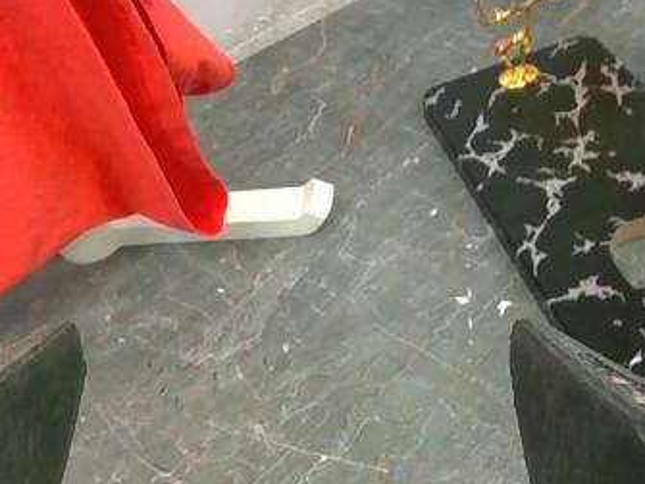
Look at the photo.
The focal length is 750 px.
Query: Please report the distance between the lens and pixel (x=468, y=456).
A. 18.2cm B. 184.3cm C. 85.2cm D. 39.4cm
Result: D. 39.4cm
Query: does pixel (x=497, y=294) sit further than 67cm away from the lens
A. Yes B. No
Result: B. No
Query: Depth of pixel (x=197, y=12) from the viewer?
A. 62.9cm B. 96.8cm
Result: A. 62.9cm
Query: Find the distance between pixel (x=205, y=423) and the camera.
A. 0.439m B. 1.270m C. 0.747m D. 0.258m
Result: A. 0.439m
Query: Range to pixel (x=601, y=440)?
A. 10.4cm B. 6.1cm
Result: A. 10.4cm
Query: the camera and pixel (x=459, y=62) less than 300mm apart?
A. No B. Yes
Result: A. No
